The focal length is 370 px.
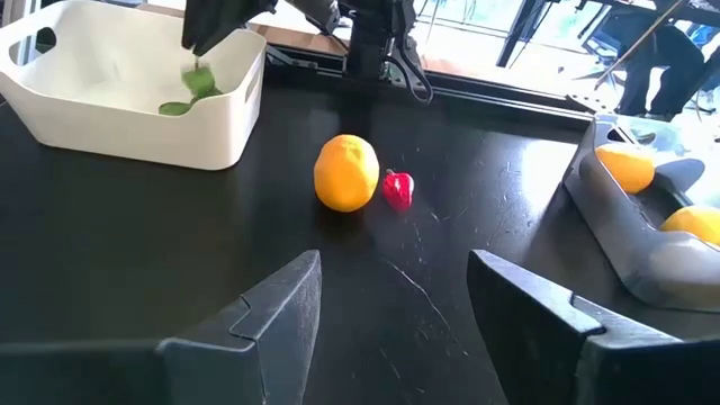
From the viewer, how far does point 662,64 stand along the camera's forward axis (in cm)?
232.0

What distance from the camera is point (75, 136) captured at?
0.304 m

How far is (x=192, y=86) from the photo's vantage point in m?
0.381

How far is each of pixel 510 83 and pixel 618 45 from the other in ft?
8.079

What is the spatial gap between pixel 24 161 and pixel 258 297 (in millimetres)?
359

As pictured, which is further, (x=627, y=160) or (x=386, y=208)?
(x=627, y=160)

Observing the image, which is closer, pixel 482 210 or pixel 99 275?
pixel 99 275

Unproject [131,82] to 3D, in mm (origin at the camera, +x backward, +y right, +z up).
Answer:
(-391, -254, 131)

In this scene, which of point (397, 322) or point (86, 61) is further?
point (86, 61)

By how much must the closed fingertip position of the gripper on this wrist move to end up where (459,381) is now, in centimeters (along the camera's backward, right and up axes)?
(-13.2, 5.1, -9.9)

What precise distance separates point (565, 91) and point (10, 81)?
2.189 ft

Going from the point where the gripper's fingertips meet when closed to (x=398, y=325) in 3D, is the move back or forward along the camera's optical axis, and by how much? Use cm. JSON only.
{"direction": "forward", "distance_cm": 15.3}

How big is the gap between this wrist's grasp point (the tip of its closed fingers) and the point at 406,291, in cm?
18.2

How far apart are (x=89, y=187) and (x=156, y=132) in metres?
0.072

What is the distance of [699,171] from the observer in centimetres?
41.4

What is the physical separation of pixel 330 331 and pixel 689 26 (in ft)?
10.060

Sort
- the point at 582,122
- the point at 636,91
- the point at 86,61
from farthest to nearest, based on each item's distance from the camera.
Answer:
1. the point at 636,91
2. the point at 582,122
3. the point at 86,61

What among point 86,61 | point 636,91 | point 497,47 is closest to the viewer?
point 86,61

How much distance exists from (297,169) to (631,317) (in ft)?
1.059

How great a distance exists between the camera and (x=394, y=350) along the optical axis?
24.8 cm

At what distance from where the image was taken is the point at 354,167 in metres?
0.300

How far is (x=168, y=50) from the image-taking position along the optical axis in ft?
1.230

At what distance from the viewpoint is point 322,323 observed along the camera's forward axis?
253mm

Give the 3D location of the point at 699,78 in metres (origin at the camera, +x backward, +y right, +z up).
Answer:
(-2.309, 2.110, 0.803)

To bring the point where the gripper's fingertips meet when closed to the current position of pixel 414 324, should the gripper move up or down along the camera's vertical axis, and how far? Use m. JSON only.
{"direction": "down", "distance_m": 0.068}

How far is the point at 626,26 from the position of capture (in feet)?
7.111

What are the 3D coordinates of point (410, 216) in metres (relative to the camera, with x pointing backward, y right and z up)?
(-0.342, 0.040, -0.011)
